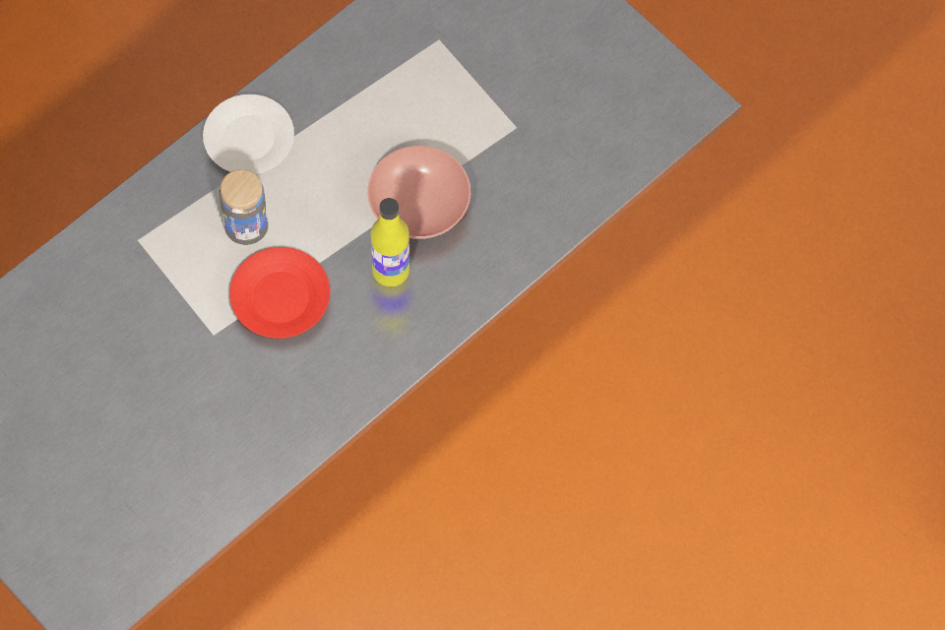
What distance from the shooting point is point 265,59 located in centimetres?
505.6

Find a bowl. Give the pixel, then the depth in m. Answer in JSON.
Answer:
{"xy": [421, 189], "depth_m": 4.211}

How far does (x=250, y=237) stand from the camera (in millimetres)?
4140

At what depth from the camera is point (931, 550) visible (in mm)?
4664

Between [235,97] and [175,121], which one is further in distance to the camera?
[175,121]

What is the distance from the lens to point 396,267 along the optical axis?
4.079 meters

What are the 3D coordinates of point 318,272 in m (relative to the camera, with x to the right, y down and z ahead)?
(-0.249, -0.069, 4.131)

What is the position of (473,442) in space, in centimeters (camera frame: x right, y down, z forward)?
(0.3, 23.6, 473.4)

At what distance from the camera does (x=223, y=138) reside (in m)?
4.243

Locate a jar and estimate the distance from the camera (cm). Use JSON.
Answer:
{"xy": [243, 207], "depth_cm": 404.3}

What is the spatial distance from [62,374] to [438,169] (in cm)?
69.8

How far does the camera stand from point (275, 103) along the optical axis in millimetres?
4258

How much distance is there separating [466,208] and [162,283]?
0.505 m

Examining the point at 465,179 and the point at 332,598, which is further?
the point at 332,598

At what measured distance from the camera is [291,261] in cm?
414.4

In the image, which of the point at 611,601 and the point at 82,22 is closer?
the point at 611,601

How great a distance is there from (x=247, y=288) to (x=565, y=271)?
0.927 metres

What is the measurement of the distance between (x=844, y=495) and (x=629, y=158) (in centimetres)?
85.9

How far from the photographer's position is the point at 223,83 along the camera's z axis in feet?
16.511
